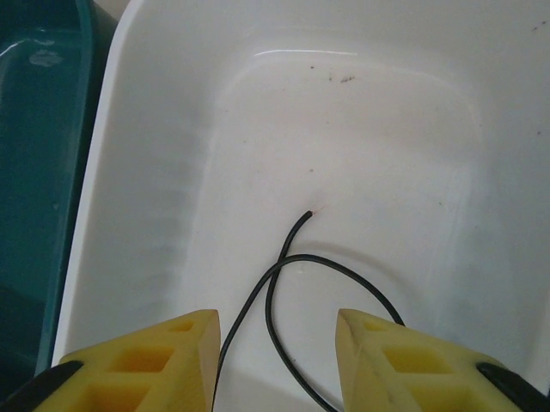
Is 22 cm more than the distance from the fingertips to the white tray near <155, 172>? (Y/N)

Y

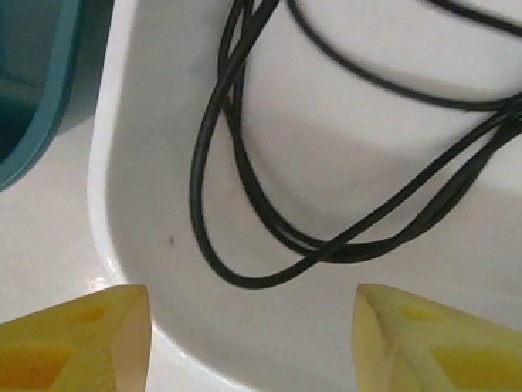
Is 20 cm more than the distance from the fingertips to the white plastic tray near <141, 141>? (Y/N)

Y

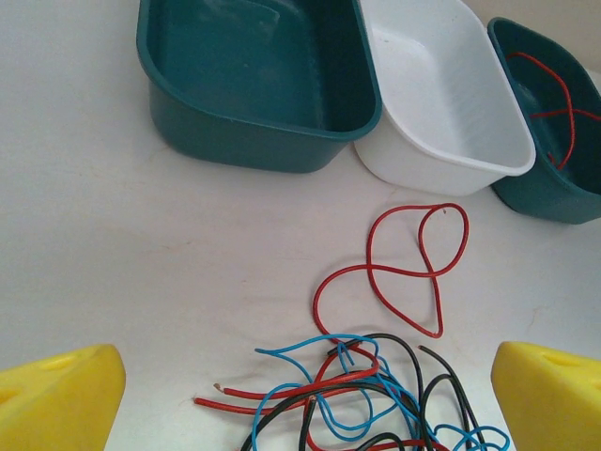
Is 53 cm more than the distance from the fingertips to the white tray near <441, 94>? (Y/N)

Y

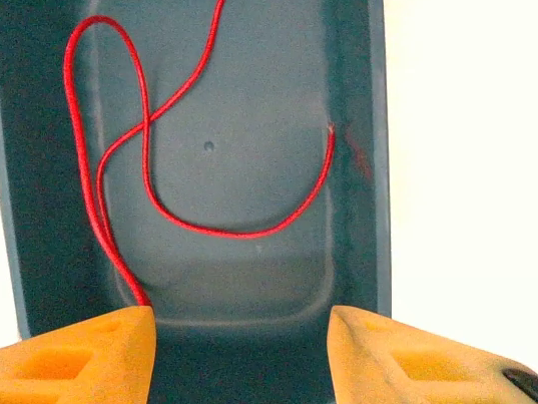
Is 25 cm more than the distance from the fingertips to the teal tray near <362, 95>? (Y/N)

Y

